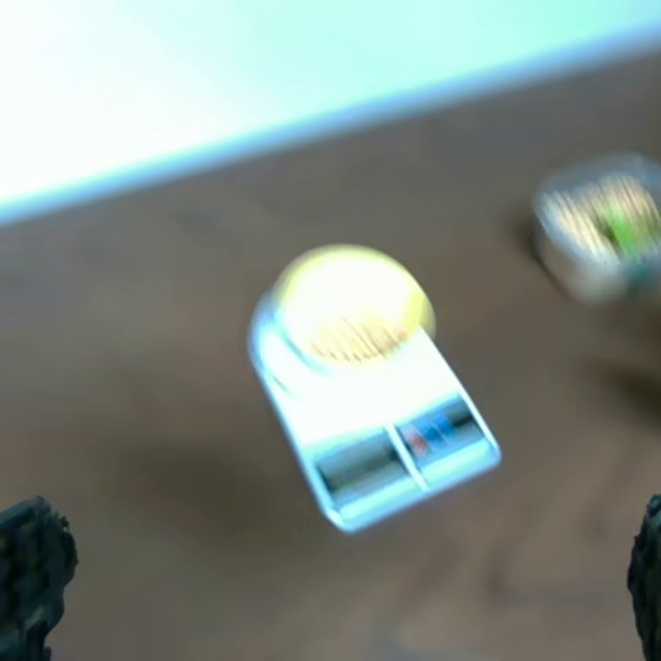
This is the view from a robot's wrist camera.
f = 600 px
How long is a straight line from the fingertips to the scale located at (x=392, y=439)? My estimate: 39.5 centimeters.
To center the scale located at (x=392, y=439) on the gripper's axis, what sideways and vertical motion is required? It's 2.8 centimeters right and 22.1 centimeters down in the gripper's frame.
